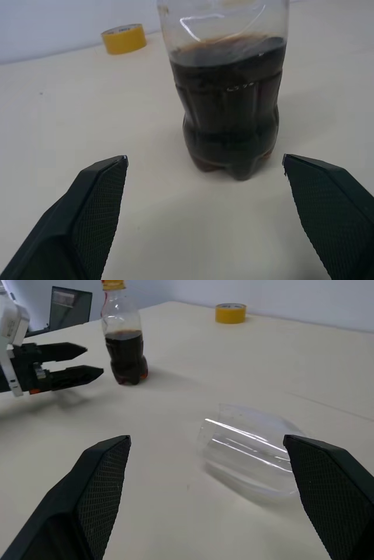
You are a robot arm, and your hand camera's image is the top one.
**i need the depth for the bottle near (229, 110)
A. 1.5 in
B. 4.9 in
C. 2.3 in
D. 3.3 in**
B. 4.9 in

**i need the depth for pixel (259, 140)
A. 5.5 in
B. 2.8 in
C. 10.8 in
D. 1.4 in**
A. 5.5 in

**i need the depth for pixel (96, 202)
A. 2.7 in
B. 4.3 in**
A. 2.7 in

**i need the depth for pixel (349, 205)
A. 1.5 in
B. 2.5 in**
B. 2.5 in

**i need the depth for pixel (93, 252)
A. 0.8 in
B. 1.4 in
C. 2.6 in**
C. 2.6 in

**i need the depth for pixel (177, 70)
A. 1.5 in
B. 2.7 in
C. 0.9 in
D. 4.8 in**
D. 4.8 in

